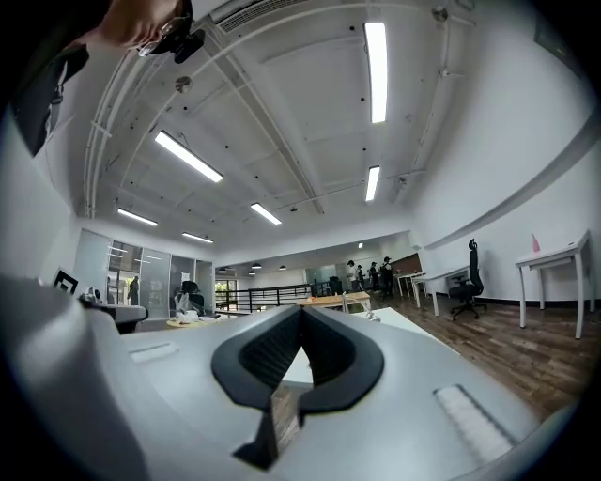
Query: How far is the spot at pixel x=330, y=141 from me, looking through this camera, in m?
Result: It's 2.293 metres away.
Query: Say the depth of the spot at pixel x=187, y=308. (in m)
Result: Looks like 1.502 metres.
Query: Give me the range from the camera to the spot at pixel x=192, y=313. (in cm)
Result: 124.3 centimetres.
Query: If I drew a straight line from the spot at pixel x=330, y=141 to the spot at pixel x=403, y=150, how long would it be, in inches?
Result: Around 62.3 inches.
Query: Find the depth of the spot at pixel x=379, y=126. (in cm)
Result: Somewhere near 189.8 centimetres.
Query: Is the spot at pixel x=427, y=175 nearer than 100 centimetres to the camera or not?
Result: Nope
